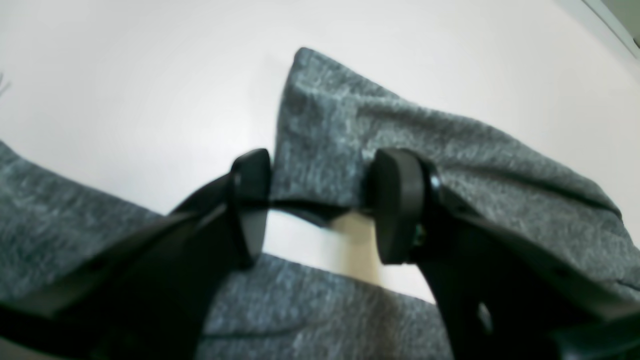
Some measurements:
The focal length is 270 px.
<question>What's the camera depth reading for the spot at (27, 44) in centimeters? Don't use digits.</question>
<answer>Ten centimetres.</answer>
<question>What's the range from the camera to the spot at (149, 143) in centimeters? Don't use digits.</question>
<answer>Eleven centimetres.</answer>
<question>At what distance from the camera does the spot at (202, 121) appear in centimeters? Don't use digits.</question>
<answer>Twelve centimetres.</answer>
<question>In terms of depth, which comes first from the camera: the spot at (106, 158) or the spot at (399, 283)?</question>
<answer>The spot at (106, 158).</answer>
